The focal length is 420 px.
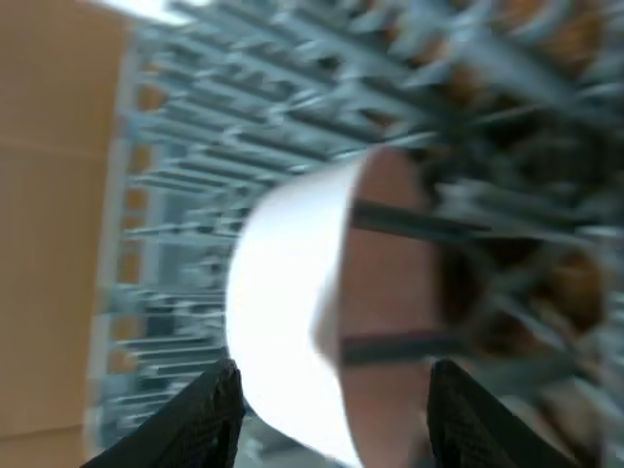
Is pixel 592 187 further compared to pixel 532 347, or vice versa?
pixel 532 347

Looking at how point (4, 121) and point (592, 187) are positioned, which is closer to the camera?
point (592, 187)

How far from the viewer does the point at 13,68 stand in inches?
21.70

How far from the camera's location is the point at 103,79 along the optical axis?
24.08 inches

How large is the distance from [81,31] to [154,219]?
1.071ft

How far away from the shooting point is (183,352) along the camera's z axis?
0.45 m

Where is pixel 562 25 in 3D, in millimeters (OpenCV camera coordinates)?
(105, -87, 171)

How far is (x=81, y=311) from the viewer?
1.974 ft

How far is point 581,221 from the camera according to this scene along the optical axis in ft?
0.51

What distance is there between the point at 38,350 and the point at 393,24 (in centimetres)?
59.7

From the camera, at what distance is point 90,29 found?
600 millimetres

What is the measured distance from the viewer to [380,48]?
0.787 feet

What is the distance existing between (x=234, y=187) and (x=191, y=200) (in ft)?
0.32

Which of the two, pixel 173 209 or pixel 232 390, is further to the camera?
pixel 173 209

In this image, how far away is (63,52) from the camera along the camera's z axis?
1.911 feet

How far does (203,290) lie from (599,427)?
0.36 metres

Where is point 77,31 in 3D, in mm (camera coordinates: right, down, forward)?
(-324, -279, 591)
